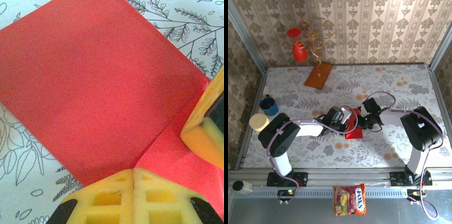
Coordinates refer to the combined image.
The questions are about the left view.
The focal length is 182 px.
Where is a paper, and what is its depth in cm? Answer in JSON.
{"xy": [91, 84], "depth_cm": 10.6}
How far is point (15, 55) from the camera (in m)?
0.103
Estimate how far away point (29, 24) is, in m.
0.109
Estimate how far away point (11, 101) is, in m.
0.097
